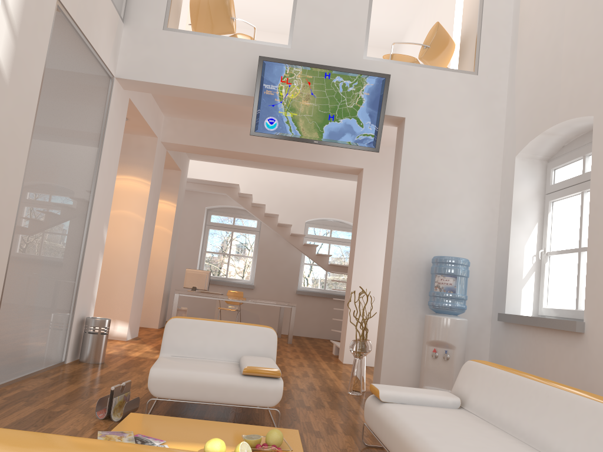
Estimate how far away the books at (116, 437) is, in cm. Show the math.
Endpoints: (97, 435), (134, 437)
Physical span ~ 17.8 cm
Span in pixels = sqrt((134 - 97)**2 + (437 - 435)**2) = 37 px
Focal length ~ 520 px
Depth = focal length * physical span / span in pixels = 520 * 17.8 / 37 = 250.2 cm
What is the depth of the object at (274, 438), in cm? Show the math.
Endpoints: (276, 428), (276, 447)
Physical span ~ 10.0 cm
Span in pixels = 447 - 428 = 19 px
Depth = focal length * physical span / span in pixels = 520 * 10.0 / 19 = 273.7 cm
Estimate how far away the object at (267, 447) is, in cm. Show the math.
Endpoints: (255, 446), (281, 449)
Physical span ~ 13.1 cm
Span in pixels = sqrt((281 - 255)**2 + (449 - 446)**2) = 26 px
Depth = focal length * physical span / span in pixels = 520 * 13.1 / 26 = 262.0 cm
